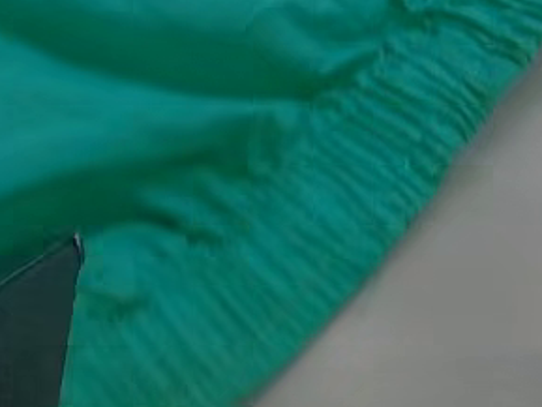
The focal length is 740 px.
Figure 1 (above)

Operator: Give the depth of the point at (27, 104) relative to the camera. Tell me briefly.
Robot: About 12.9 centimetres from the camera.
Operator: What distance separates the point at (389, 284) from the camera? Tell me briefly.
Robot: It's roughly 13.1 centimetres from the lens.
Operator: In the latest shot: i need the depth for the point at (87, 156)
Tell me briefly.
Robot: 12.4 centimetres, roughly.
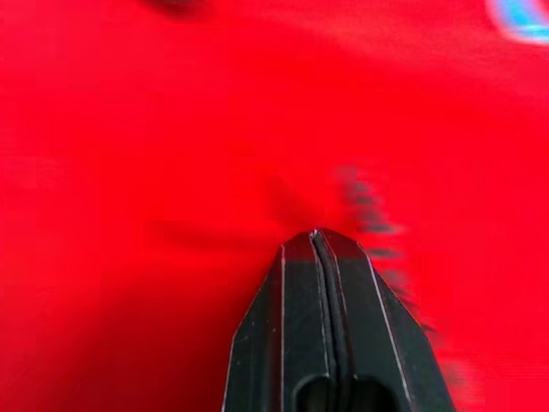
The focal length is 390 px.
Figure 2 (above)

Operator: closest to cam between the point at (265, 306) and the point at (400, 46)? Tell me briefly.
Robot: That's the point at (265, 306).
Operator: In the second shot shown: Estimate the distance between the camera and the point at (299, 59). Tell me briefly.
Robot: 11.5 centimetres from the camera.
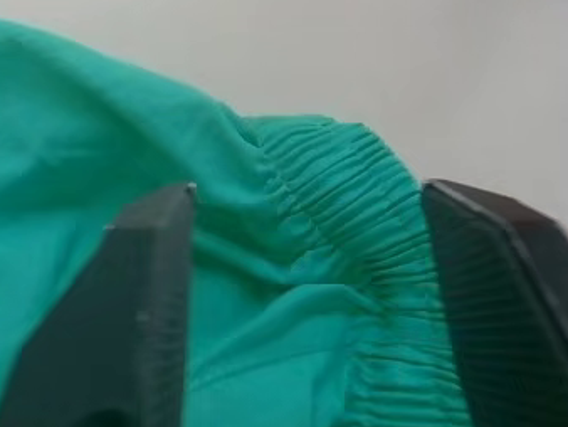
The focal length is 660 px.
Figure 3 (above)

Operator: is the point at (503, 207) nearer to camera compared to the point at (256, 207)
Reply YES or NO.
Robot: YES
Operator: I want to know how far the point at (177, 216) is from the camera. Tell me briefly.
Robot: Its depth is about 8.2 centimetres.
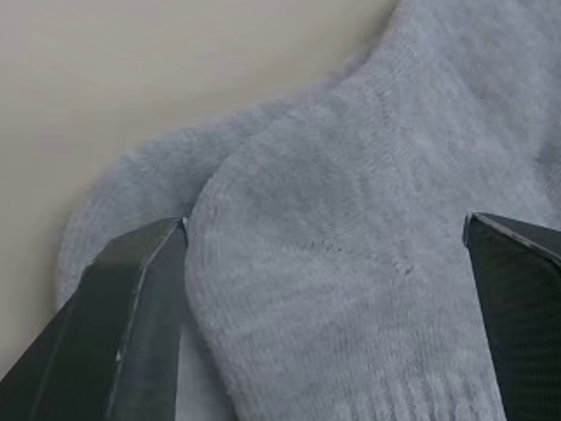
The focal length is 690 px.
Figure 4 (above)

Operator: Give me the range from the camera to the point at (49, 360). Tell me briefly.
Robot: 6.6 centimetres, roughly.
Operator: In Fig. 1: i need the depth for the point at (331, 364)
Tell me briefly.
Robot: It's about 13.1 centimetres away.
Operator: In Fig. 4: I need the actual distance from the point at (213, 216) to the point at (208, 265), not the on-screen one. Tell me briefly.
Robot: Just about 0.8 centimetres.
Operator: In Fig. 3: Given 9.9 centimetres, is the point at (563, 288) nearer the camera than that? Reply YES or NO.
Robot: YES
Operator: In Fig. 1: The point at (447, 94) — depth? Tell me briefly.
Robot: Around 13.2 centimetres.
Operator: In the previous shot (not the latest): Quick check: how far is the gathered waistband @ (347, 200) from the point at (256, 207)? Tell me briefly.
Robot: Approximately 1.7 centimetres.
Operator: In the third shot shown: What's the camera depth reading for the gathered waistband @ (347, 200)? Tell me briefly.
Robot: It's about 12.0 centimetres away.
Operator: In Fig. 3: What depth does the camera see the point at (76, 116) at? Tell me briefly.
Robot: About 12.9 centimetres from the camera.
